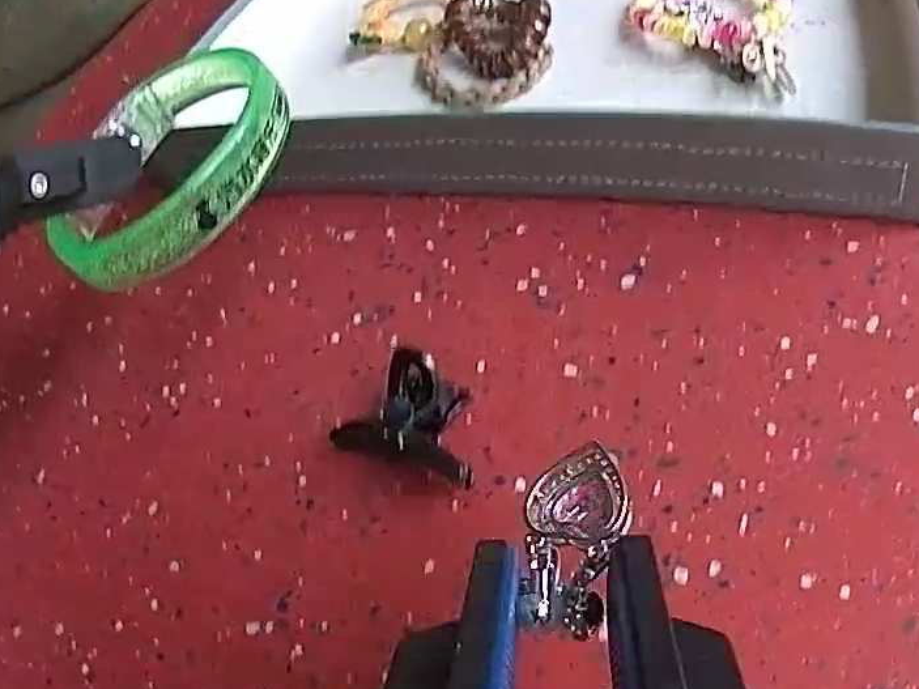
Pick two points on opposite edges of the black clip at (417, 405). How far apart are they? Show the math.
Physical size ≈ 2.6 cm
Opposite edges: (400, 460), (432, 361)
Apparent size = √((432 - 400)² + (460 - 361)²) = 104 px
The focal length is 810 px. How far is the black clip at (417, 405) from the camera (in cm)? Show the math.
Distance from the camera = focal length · physical size / apparent size = 810 · 2.6 / 104 = 20.2 cm
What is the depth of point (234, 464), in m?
0.217
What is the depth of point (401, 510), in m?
0.200
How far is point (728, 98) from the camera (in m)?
0.267
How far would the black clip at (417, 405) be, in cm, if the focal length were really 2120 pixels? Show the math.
Distance from the camera = focal length · physical size / apparent size = 2120 · 2.6 / 104 = 53.0 cm
